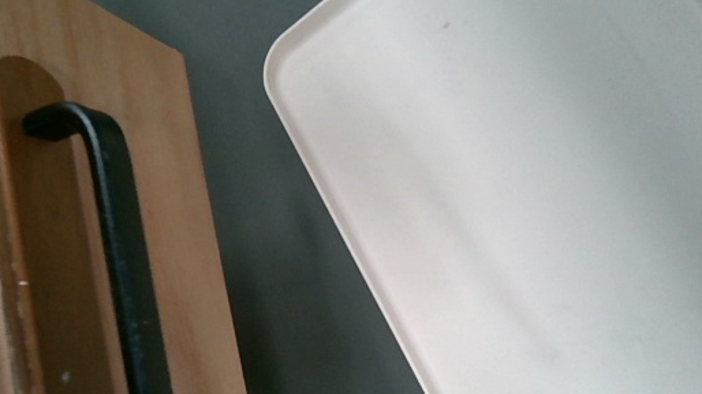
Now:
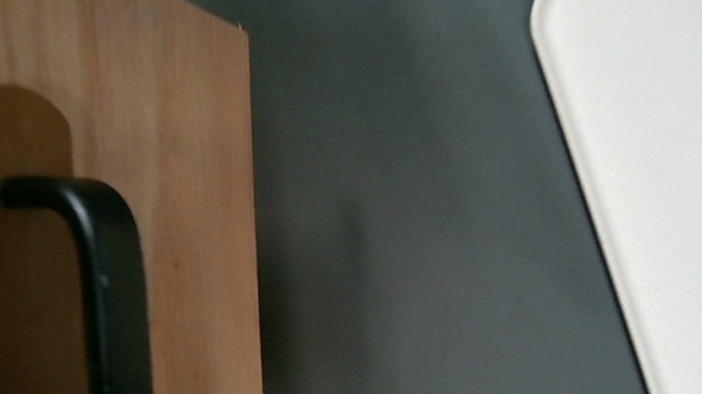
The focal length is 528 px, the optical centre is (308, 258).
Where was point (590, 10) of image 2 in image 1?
[298, 73]
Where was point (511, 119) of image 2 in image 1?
[265, 157]
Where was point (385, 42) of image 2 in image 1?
hidden
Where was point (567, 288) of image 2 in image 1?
[327, 272]
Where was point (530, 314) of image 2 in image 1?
[307, 299]
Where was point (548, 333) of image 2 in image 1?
[322, 310]
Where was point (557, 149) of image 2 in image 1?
[299, 172]
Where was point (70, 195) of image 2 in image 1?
moved
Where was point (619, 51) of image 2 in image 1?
[321, 97]
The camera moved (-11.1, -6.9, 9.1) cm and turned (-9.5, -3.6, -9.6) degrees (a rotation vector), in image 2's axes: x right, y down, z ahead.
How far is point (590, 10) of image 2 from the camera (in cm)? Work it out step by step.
Match in image 1: (298, 73)
Lens distortion: small
Without the rotation = (298, 73) rotated by (9.5, 3.6, 9.6) degrees = (373, -29)
Shift in x = 373 − 590 = -217 px
Pixels from centre = 373 − 308 = 65 px
Depth = (focal length × move right − pixels from centre × move ahead) ÷ shift = (528 × (-11.1) − 65 × 9.1) ÷ (-217) = (-5860.8 − 591.5) ÷ (-217) = -6452.3 ÷ (-217) = 29.7 cm
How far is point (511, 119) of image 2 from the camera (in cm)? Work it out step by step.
Match in image 1: (265, 157)
Lens distortion: small
Without the rotation = (265, 157) rotated by (9.5, 3.6, 9.6) degrees = (323, 60)
Shift in x = 323 − 511 = -188 px
Pixels from centre = 323 − 308 = 15 px
Depth = (focal length × move right − pixels from centre × move ahead) ÷ shift = (528 × (-11.1) − 15 × 9.1) ÷ (-188) = (-5860.8 − 136.5) ÷ (-188) = -5997.3 ÷ (-188) = 31.9 cm
